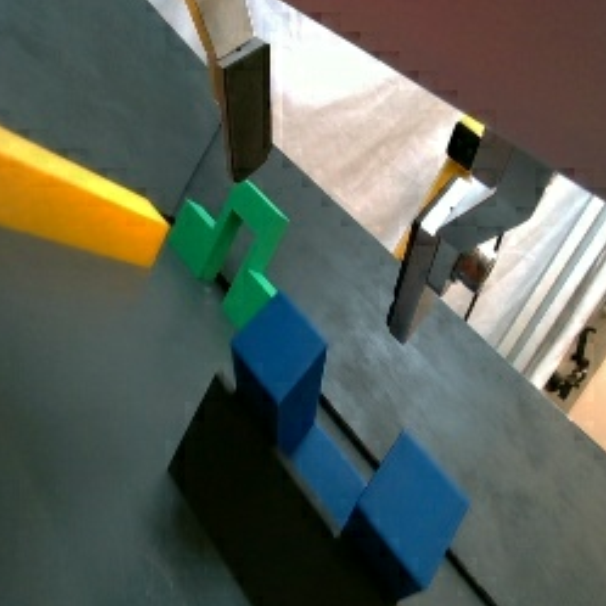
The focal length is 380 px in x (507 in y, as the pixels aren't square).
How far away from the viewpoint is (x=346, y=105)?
24.54 inches

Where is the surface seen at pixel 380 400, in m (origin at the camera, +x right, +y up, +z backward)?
(0.084, -0.079, -0.412)

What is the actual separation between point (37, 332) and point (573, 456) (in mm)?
493

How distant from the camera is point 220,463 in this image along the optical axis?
0.181 metres

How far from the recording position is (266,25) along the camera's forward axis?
683 millimetres

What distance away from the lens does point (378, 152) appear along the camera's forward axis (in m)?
0.611

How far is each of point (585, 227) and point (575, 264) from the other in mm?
39

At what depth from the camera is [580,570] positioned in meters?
0.355

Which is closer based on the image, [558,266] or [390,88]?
[558,266]

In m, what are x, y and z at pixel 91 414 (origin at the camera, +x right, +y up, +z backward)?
(-0.104, -0.041, -0.184)

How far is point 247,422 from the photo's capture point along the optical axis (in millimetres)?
176

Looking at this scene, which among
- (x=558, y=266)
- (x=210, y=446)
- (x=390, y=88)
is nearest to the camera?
(x=210, y=446)

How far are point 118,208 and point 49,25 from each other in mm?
172

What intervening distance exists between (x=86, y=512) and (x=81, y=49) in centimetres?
37.4

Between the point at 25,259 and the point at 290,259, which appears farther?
the point at 290,259

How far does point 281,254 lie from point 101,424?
0.336 meters

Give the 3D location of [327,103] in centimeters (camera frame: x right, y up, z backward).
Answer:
(4.0, 24.8, -63.3)

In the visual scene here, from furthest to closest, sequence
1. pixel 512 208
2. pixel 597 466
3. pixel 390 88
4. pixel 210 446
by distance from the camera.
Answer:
pixel 390 88 → pixel 597 466 → pixel 210 446 → pixel 512 208

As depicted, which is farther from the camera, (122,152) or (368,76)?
(368,76)

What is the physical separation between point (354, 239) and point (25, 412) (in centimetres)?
41.9

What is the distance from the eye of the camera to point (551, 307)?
0.510 m

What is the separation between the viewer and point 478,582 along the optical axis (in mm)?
339

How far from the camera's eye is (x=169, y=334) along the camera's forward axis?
293 millimetres
